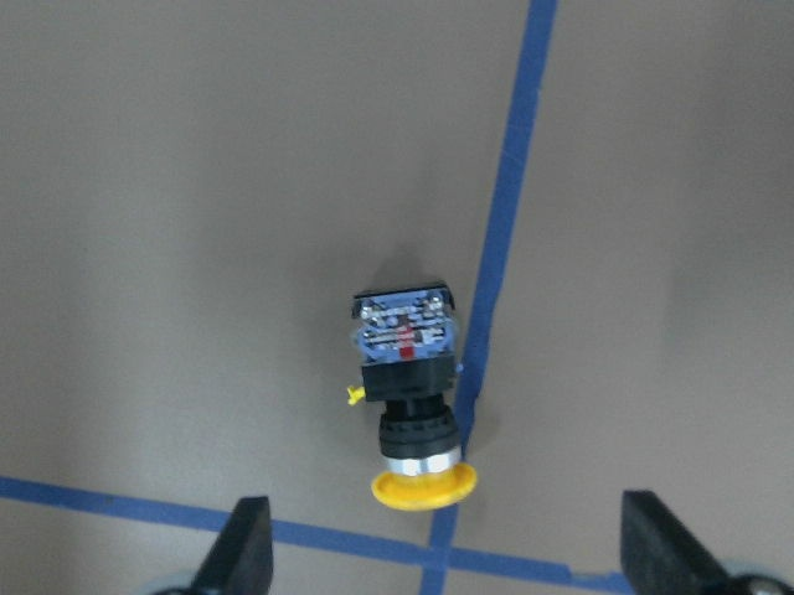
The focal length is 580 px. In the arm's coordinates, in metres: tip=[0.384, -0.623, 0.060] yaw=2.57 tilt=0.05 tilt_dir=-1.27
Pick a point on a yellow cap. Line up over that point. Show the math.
Yellow cap: at (431, 490)
Going straight down, the gripper lands at: (439, 460)
Error right in the picture: about -0.003 m
Error up in the picture: about -0.010 m
Picture right, in the arm's axes = (cos(yaw), sin(yaw)) = (cos(2.57), sin(2.57)) = (-0.841, 0.541)
Picture up, in the arm's axes = (-sin(yaw), cos(yaw)) = (-0.541, -0.841)
Move = error right * picture right + error up * picture up = -0.003 * (-0.841, 0.541) + (-0.010) * (-0.541, -0.841) = (0.008, 0.007) m
Target = tip + move = (0.384, -0.623) + (0.008, 0.007) = (0.392, -0.616) m
Length of the move = sqrt(0.008^2 + 0.007^2) = 0.011 m
Already lined up (within 0.02 m)? 0.011 < 0.02, so yes
